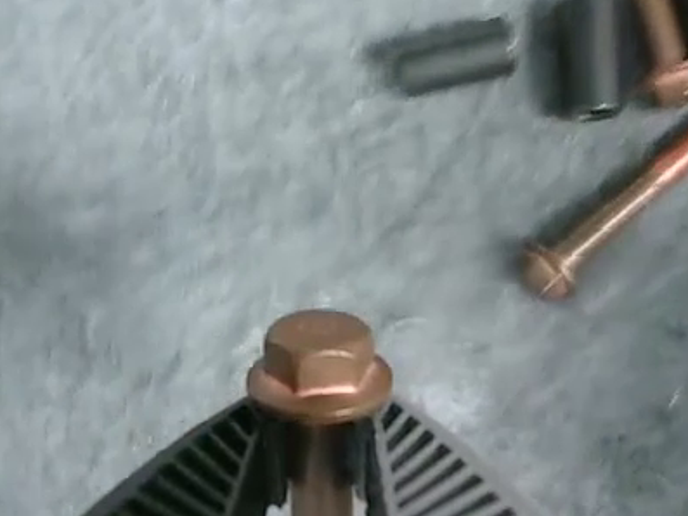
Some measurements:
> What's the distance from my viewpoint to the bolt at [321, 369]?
0.114 m.
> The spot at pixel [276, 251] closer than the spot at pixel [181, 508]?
No.
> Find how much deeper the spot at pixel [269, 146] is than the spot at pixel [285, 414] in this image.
0.135 m.
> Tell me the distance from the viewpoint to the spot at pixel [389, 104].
0.247 m.
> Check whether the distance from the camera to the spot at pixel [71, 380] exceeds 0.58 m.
No.
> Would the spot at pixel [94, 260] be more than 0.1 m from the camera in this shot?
Yes.
